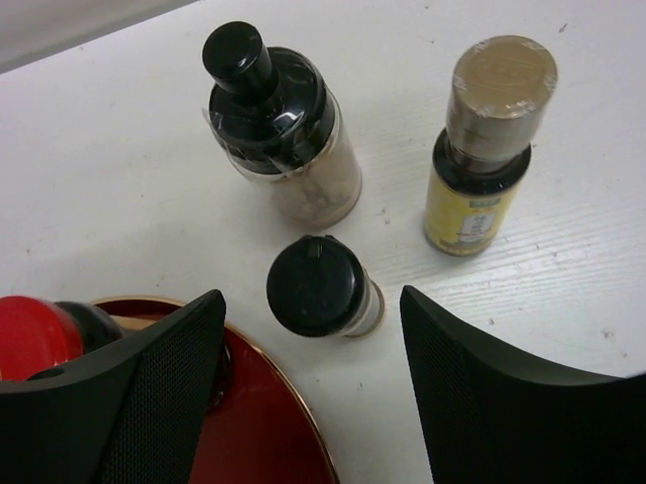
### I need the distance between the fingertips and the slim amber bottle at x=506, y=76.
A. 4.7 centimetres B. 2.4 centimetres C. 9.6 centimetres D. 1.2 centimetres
C

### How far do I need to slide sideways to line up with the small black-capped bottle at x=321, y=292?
0.4 centimetres right

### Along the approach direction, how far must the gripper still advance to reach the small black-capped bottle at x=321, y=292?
0.5 centimetres

